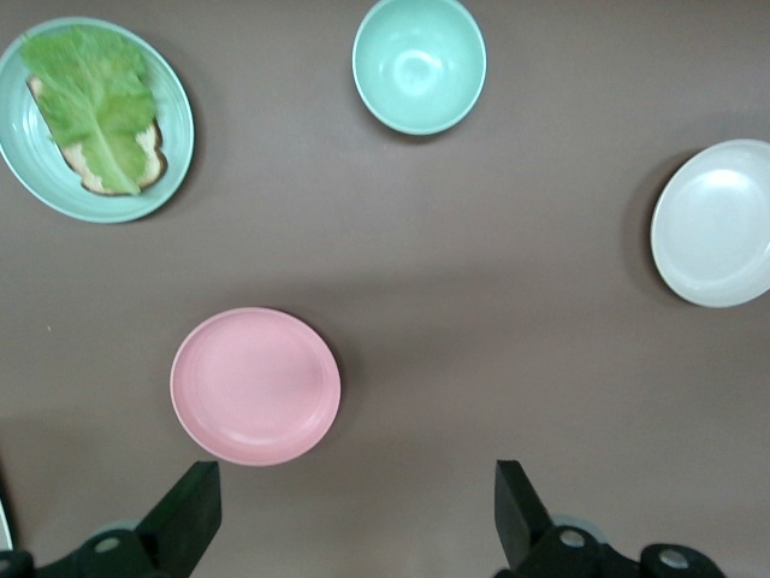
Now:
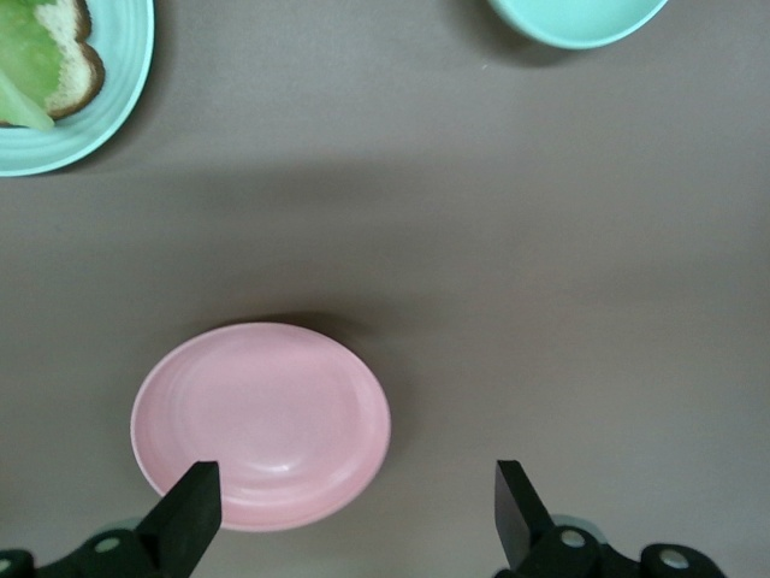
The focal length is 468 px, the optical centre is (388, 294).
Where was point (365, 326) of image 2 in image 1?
[322, 314]
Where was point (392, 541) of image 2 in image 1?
[355, 487]
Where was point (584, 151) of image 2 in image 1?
[458, 194]
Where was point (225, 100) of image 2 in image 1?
[232, 175]
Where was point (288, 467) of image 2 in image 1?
[272, 417]
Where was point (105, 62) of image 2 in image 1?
[167, 159]
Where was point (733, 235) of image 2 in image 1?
[580, 247]
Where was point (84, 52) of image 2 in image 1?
[158, 154]
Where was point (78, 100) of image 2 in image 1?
[152, 179]
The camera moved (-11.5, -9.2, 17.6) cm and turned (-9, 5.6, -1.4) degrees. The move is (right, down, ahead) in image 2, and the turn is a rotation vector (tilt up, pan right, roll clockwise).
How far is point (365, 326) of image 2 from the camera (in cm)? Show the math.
Same point in image 1: (322, 314)
Lens distortion: small
Corrected for the turn = (322, 314) rotated by (9, -5.6, 1.4) degrees = (274, 238)
Parallax in x = 274 - 365 = -91 px
Pixels from centre = 274 - 388 = -114 px
Depth = (focal length * move right - pixels from centre * move ahead) / parallax = (468 * (-11.5) - (-114) * 17.6) / (-91) = (-5382 - (-2006.4)) / (-91) = -3375.6 / (-91) = 37.1 cm
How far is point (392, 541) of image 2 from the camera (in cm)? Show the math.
Same point in image 1: (355, 487)
Lens distortion: small
Corrected for the turn = (355, 487) rotated by (9, -5.6, 1.4) degrees = (308, 406)
Parallax in y = 406 - 541 = -135 px
Pixels from centre = 406 - 294 = 112 px
Depth = (focal length * move down - pixels from centre * move ahead) / parallax = (468 * (-9.2) - 112 * 17.6) / (-135) = (-4305.6 - 1971.2) / (-135) = -6276.8 / (-135) = 46.5 cm
